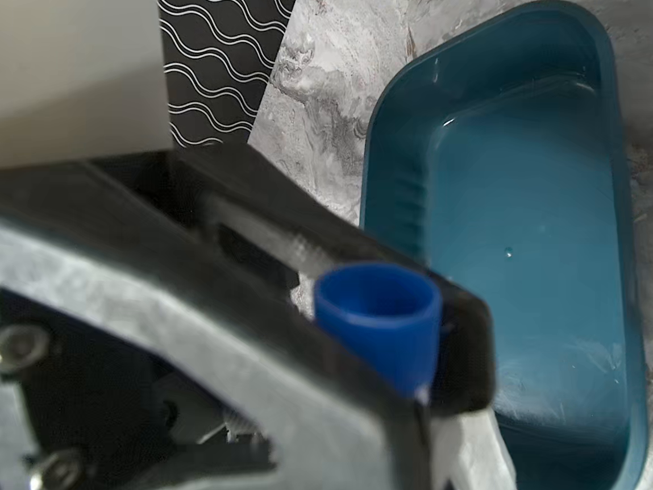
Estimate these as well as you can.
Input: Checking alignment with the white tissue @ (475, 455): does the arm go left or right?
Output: Right
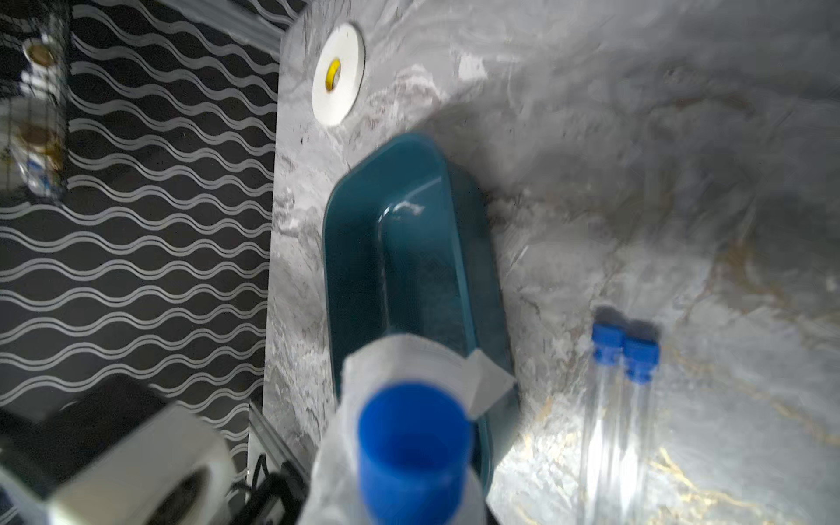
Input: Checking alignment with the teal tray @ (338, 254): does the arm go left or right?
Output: Left
